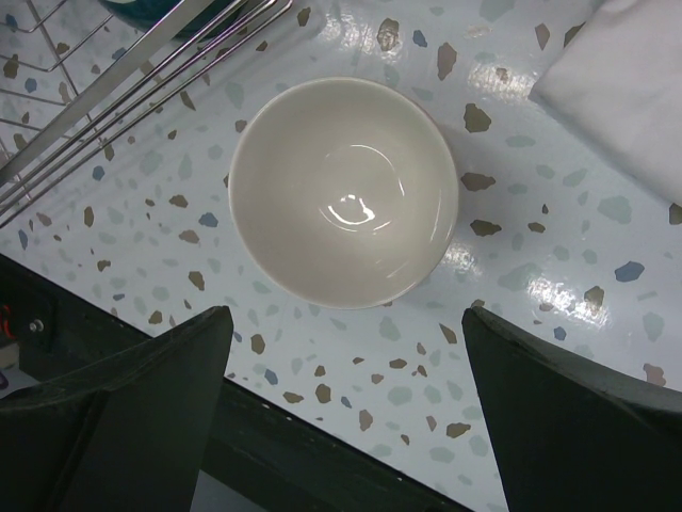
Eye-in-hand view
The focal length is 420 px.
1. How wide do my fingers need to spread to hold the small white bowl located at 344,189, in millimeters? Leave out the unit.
115
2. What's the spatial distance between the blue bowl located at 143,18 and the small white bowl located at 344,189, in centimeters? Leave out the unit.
16.1
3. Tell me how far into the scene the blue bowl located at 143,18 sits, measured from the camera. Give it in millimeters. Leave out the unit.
254
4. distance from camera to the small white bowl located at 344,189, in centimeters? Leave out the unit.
26.7
